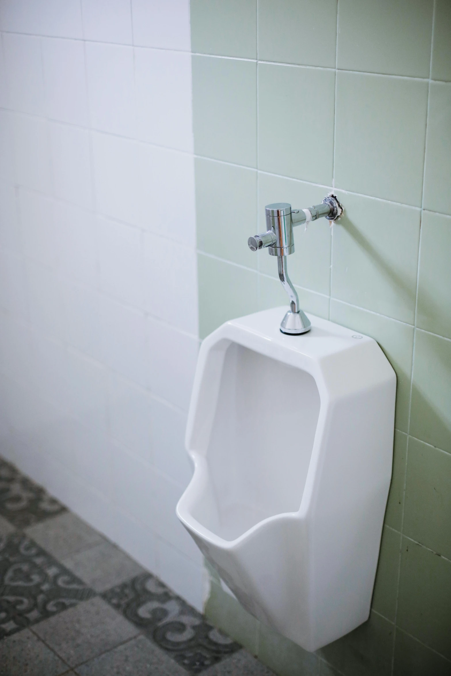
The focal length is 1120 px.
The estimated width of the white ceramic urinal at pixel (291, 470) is 1.1 ft.
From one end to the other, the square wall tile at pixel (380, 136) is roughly 0.6 ft.
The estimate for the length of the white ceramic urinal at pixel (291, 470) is 1.9 ft.
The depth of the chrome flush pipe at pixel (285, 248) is 5.9 ft.
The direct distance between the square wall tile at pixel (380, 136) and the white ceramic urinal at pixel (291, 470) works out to 2.0 ft.
